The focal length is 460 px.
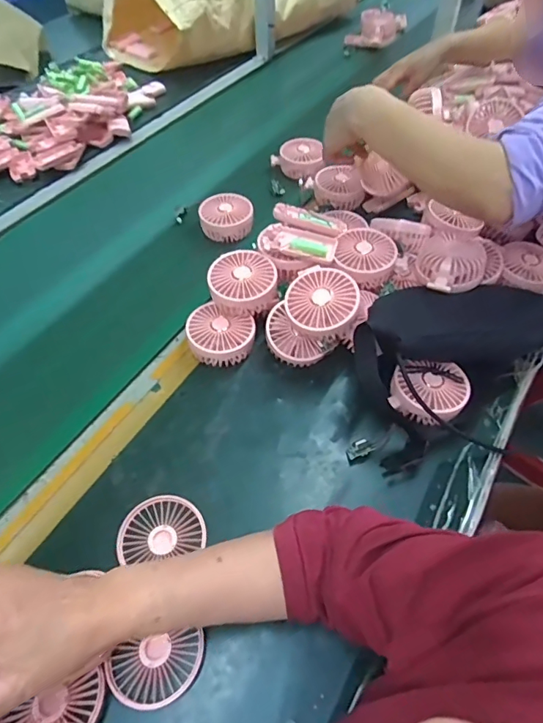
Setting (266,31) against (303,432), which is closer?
(303,432)

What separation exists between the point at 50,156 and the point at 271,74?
696mm

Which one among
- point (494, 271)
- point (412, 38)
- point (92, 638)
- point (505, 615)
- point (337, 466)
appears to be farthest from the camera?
point (412, 38)

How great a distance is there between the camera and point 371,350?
1.683 ft

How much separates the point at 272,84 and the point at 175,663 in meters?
1.34

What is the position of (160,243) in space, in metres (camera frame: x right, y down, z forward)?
(-0.187, -0.200, 0.780)

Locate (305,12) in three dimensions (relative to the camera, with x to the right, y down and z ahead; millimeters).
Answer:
(99, -1007, 1338)

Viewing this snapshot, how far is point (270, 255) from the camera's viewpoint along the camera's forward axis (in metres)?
0.62

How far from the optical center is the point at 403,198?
83.1cm

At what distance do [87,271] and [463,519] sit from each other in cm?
63.6

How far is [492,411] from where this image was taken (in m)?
0.59

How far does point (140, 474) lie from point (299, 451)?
18.7 cm

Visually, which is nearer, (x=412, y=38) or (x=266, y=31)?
(x=266, y=31)

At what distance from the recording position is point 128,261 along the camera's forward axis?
0.75 m

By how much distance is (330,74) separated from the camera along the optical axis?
1.27 meters

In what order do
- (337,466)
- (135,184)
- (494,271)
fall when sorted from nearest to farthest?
(337,466) → (494,271) → (135,184)

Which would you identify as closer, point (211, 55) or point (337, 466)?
point (337, 466)

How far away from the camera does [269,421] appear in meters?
0.57

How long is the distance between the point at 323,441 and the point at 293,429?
0.04 meters

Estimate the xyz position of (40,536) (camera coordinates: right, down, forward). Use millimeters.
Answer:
(-239, 182, 476)

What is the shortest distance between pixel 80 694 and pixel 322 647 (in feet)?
0.71

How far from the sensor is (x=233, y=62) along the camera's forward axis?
1.25 meters

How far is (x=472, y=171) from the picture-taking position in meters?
0.53
